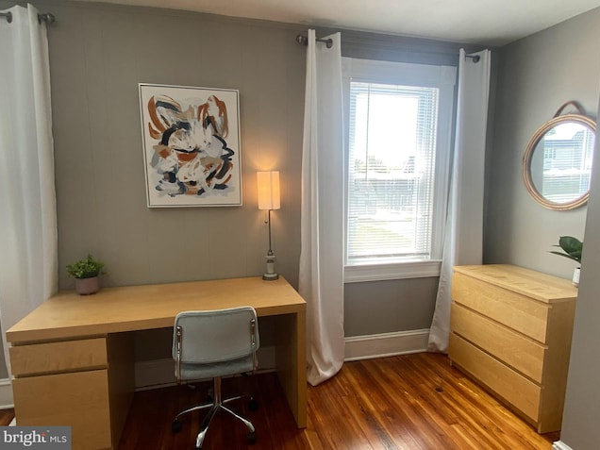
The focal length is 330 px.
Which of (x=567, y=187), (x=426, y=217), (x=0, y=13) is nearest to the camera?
(x=0, y=13)

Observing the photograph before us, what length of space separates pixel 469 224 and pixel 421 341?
1130 millimetres

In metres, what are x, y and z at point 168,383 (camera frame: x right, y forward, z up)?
(-0.98, 2.43, -1.18)

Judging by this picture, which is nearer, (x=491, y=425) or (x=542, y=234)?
(x=491, y=425)

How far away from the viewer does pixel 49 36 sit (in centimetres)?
205

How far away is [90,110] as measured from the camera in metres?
2.14

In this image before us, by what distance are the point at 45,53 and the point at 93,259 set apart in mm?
1328

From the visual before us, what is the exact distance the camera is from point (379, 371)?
265 cm

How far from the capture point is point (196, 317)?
165 cm

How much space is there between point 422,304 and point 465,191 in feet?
3.45

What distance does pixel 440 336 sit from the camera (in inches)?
114

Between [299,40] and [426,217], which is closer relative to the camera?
[299,40]

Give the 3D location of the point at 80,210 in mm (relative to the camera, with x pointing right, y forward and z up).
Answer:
(-1473, 2190, 95)

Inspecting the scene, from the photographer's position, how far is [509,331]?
2.14 meters

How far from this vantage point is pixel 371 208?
2.73 metres

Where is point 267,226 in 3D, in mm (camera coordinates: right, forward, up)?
(-250, 2504, -14)

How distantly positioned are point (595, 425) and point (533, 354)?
462mm

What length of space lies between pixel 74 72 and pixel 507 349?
3357mm

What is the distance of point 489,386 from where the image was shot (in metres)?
2.32

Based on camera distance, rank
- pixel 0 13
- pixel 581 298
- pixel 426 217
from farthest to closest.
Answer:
pixel 426 217 > pixel 0 13 > pixel 581 298

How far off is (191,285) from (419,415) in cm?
175

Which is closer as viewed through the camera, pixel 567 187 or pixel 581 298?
pixel 581 298

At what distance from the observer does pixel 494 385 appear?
2.26 meters
